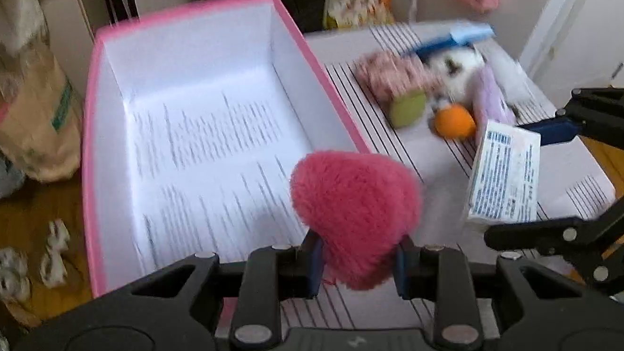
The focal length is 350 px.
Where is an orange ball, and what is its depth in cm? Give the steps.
Position in the image: (455, 124)
Opposite edges: (432, 122), (475, 122)
Apparent size = 475 - 432 = 43 px
True size ≈ 5.1 cm
Distance from the camera = focal length × true size / apparent size = 350 × 5.1 / 43 = 41.5 cm
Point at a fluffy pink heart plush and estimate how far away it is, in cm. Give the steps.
Position in the image: (355, 211)
Opposite edges: (317, 234), (416, 177)
Apparent size = √((416 - 317)² + (234 - 177)²) = 114 px
True size ≈ 4.5 cm
Distance from the camera = focal length × true size / apparent size = 350 × 4.5 / 114 = 13.8 cm
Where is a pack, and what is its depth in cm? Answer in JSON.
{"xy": [505, 176], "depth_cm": 19.4}
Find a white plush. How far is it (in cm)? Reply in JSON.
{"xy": [455, 66], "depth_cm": 41.0}
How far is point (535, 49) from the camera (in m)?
1.012
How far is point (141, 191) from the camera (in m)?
0.306
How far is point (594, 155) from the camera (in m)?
1.383
